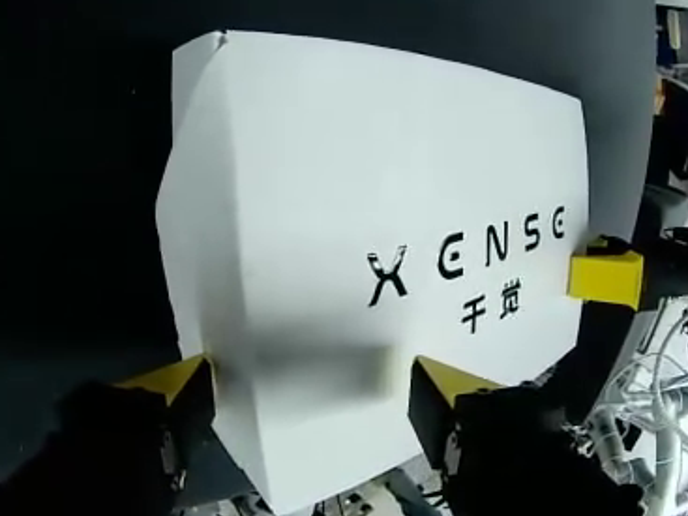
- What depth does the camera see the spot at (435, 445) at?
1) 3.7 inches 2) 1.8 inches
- 1)
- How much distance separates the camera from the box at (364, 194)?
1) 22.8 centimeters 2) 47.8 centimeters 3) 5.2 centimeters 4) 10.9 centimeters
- 4)
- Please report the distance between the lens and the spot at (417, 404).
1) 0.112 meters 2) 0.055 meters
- 1)
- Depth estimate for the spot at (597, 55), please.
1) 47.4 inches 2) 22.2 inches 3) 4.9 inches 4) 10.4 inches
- 4)
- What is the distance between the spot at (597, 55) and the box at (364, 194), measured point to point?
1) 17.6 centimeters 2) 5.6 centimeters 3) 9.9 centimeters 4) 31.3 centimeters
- 4)
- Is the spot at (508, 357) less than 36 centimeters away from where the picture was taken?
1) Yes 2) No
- 1)
